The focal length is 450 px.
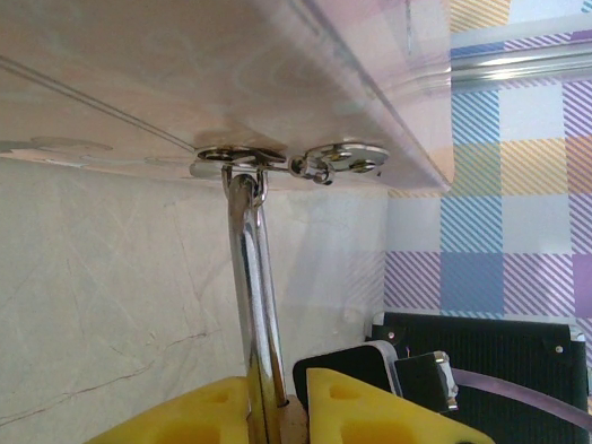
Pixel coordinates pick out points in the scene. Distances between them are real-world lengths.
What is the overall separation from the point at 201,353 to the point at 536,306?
58.8cm

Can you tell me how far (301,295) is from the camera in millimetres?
299

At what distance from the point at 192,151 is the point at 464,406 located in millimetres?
451

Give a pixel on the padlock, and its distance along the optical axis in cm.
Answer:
(286,415), 7.7 cm

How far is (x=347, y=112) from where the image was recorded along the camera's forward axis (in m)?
0.064

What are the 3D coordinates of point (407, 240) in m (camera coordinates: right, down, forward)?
(0.176, 0.029, 0.710)

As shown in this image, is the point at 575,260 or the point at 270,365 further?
the point at 575,260

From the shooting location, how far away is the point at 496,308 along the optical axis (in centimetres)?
64.5

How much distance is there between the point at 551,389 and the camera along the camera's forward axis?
42.4 centimetres

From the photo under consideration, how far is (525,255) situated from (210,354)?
0.591 metres

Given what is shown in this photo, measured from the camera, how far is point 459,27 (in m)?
0.653

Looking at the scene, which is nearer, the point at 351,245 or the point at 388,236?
the point at 351,245

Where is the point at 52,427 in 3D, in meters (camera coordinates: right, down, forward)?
(-0.064, 0.054, 0.113)

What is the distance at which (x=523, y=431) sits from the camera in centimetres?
42.6

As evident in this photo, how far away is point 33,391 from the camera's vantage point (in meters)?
0.108

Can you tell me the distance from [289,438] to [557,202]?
0.696m

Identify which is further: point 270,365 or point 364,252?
point 364,252

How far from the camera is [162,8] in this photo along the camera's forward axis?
0.037m
